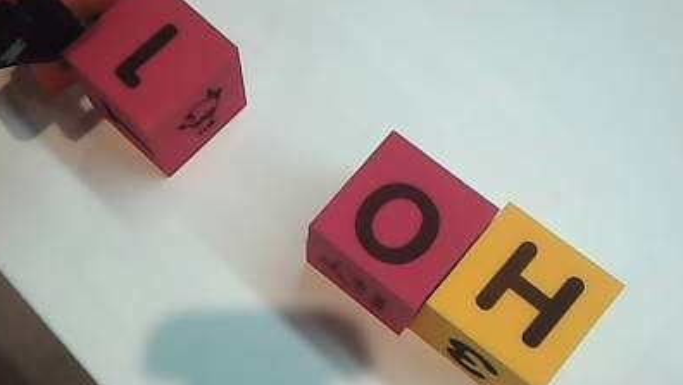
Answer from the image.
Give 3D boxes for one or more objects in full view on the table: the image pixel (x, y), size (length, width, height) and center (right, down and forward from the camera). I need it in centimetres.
- red letter block: [397, 227]; [5.4, 4.9, 5.2]; [2.0, 2.1, 31.4] cm

